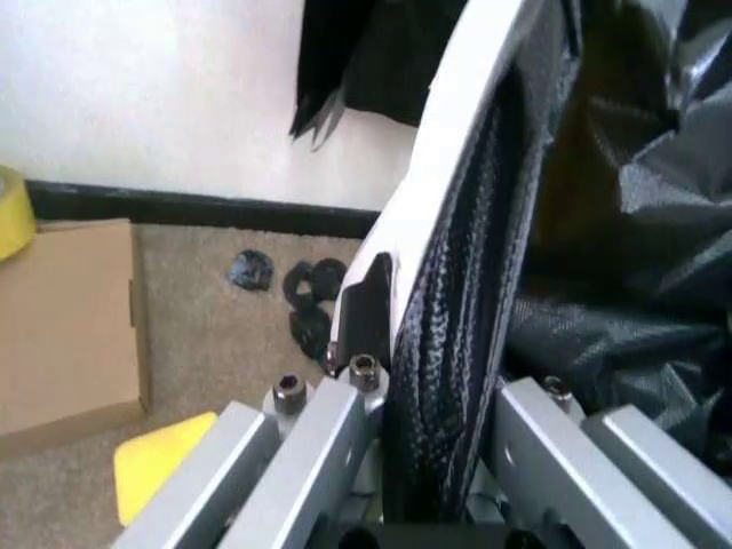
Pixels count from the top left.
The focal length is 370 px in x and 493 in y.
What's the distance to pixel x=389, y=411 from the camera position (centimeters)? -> I'd say 8.9 centimeters.
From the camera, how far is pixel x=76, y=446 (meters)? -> About 0.400 meters.
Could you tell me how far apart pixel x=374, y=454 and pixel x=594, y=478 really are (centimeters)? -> It's about 4.6 centimeters.
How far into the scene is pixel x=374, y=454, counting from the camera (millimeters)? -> 90 millimeters or so.
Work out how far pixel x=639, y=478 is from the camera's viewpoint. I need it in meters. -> It's 0.070 meters away.
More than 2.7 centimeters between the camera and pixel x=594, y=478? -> yep
